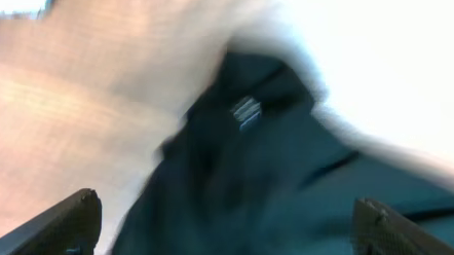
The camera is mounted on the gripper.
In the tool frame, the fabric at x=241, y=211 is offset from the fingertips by 0.014 meters right, 0.177 meters down and 0.170 meters forward.
